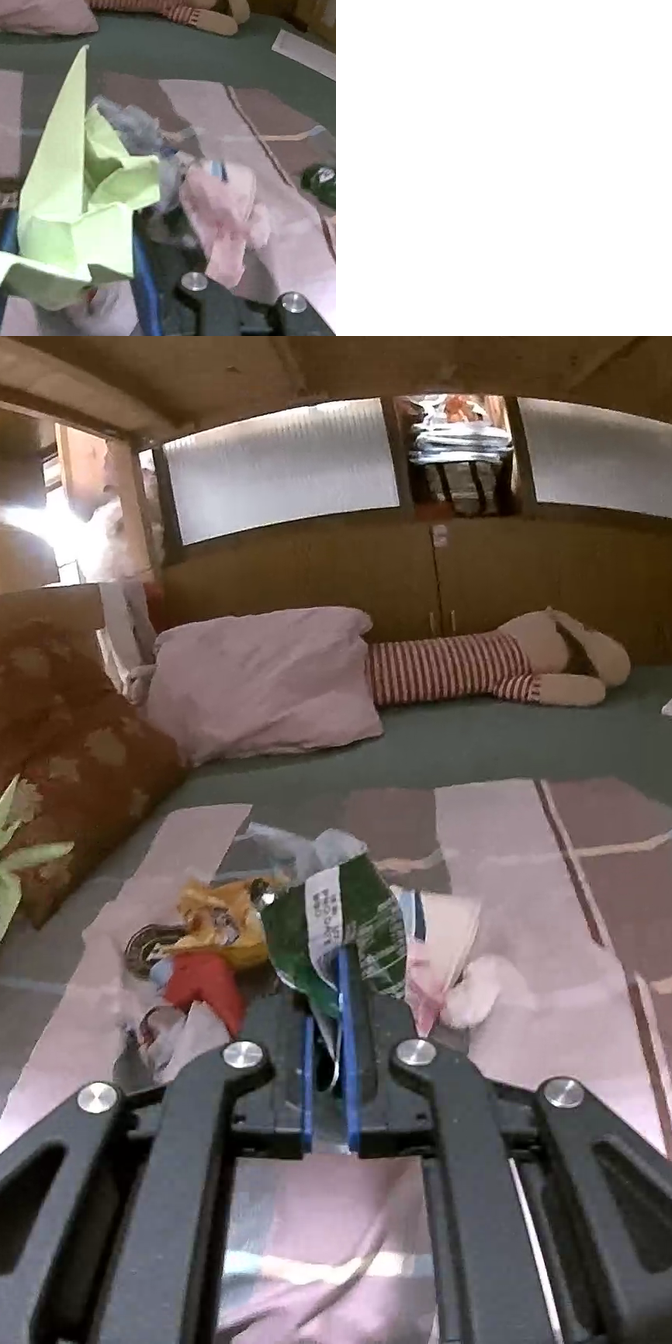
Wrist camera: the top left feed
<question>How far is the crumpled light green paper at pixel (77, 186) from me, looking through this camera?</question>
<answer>11.3 cm, roughly.</answer>
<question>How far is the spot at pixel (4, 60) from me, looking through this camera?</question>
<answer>59.4 cm, roughly.</answer>
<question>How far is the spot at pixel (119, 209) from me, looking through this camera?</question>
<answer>10.9 cm, roughly.</answer>
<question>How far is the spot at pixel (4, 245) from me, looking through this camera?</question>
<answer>9.2 cm, roughly.</answer>
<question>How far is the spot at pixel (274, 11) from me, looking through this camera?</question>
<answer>164.6 cm, roughly.</answer>
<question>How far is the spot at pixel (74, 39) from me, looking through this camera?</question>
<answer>75.0 cm, roughly.</answer>
